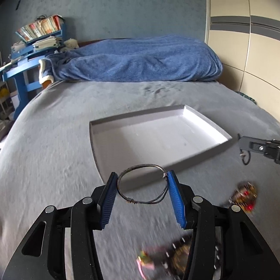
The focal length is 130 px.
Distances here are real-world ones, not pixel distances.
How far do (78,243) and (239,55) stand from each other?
1808 millimetres

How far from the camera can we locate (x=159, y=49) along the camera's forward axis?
84.7cm

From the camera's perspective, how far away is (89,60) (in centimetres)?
74.7

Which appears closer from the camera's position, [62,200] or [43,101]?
[62,200]

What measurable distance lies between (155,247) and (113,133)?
26.1cm

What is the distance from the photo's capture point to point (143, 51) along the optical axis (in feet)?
2.785

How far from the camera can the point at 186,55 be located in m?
0.795

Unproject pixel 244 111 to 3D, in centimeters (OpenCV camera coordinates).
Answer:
(50.5, -14.3, 48.5)

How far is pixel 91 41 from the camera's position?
116.2 centimetres

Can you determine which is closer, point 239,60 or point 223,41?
point 239,60

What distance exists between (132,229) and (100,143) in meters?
0.195

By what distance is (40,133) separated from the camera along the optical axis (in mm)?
317

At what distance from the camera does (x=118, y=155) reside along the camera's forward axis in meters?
0.261

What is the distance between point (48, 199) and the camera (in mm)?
172

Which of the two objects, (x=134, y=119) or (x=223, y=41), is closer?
(x=134, y=119)

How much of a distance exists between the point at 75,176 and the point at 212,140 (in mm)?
322

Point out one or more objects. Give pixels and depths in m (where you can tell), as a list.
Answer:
- grey bed cover [46, 150]: 0.263 m
- shallow grey tray [186, 159]: 0.205 m
- blue blanket [139, 60]: 0.780 m
- thin wire bangle [141, 165]
- pink cord [140, 267]
- blue desk [25, 66]

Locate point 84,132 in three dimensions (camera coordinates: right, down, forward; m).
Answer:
(-0.145, -0.021, 0.327)
